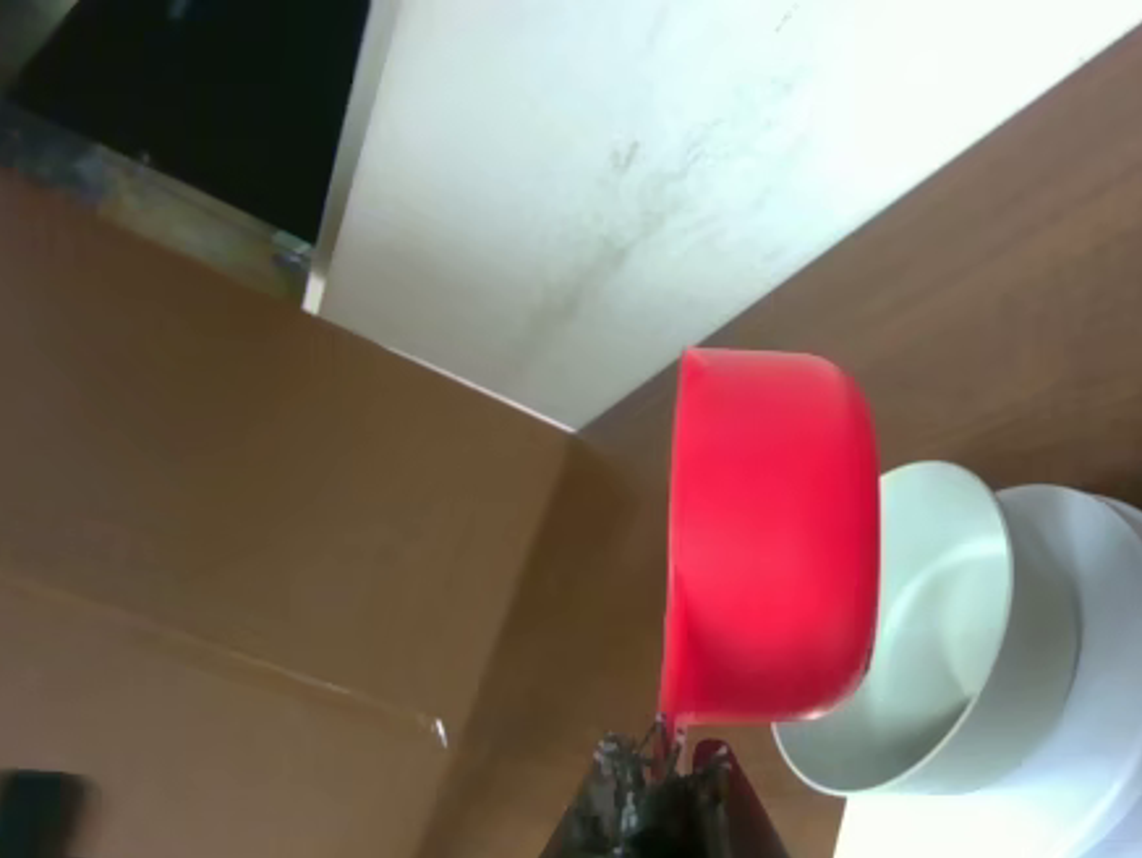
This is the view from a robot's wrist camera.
Check the length of the scoop. Answer: Looks like 45 millimetres.
Width of the scoop greater than 40 millimetres? Answer: nope
Tell which is farther away: the scoop or the scale at (x=1080, y=851). Answer: Looks like the scale.
